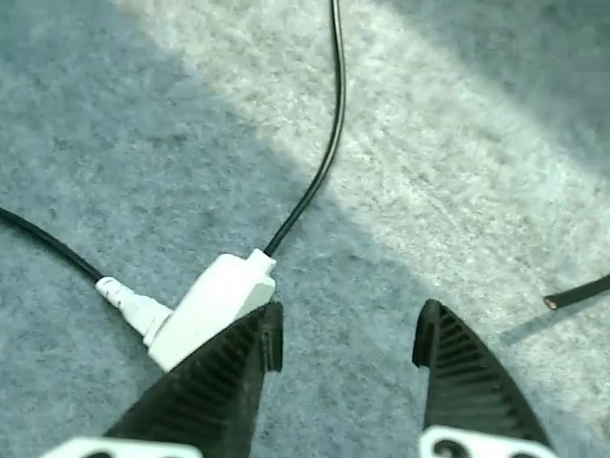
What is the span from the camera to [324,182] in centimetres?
18.5

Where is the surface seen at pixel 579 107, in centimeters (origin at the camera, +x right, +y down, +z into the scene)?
(10.9, -5.1, 17.9)

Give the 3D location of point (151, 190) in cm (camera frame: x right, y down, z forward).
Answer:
(-7.3, -1.7, 19.0)

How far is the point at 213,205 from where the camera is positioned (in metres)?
0.19

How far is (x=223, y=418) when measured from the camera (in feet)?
0.26

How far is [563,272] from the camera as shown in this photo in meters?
0.18

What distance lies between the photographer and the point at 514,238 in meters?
0.18

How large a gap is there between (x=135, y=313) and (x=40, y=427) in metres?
0.07

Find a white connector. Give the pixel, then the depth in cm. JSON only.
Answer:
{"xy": [213, 302], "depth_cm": 15.3}

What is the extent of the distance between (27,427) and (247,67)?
0.19m

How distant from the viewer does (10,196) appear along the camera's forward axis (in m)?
0.20

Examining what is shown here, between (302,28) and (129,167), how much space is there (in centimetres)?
9.8

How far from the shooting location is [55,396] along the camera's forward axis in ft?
0.62

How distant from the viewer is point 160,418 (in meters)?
0.08

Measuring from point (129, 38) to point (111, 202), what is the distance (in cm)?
7.4
